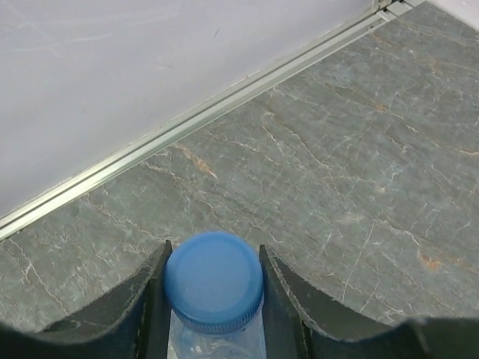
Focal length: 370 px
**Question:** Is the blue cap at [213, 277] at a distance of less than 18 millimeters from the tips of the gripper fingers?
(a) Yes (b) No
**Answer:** b

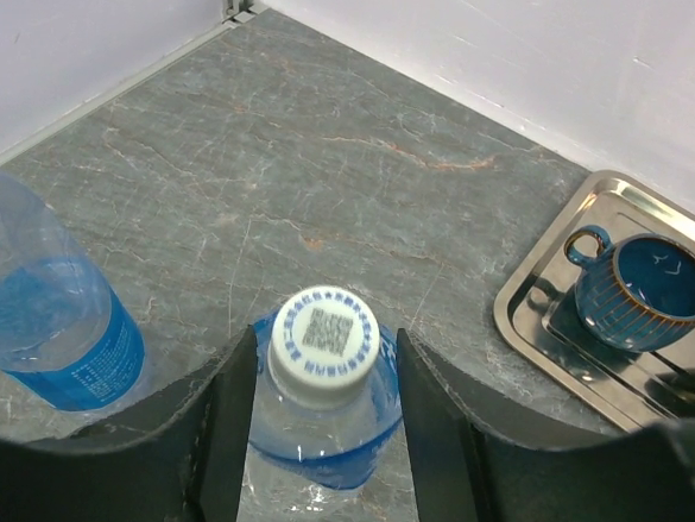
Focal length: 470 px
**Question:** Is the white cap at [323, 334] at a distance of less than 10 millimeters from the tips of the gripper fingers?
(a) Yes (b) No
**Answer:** b

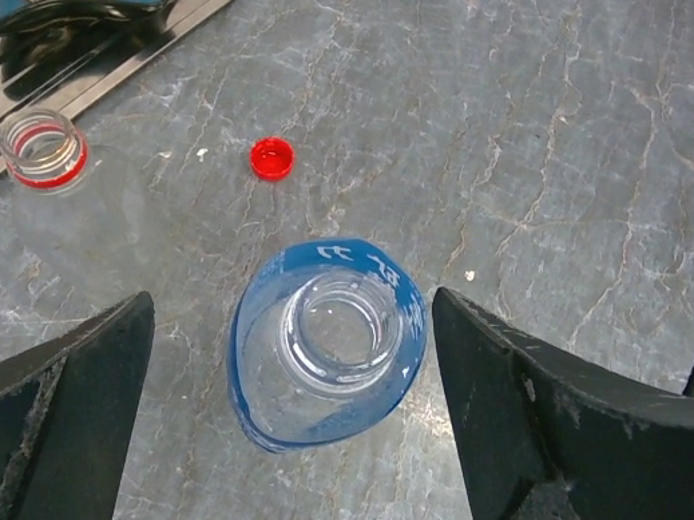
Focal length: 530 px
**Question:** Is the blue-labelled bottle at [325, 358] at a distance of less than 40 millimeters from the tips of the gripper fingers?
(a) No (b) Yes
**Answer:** b

